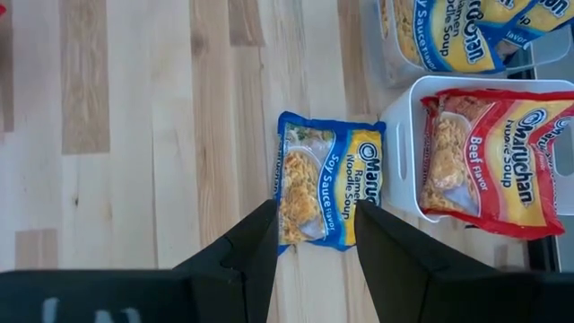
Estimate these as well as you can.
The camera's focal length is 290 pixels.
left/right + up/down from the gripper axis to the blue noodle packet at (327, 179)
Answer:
2.9 cm right and 6.6 cm down
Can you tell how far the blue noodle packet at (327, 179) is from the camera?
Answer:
30.4 cm
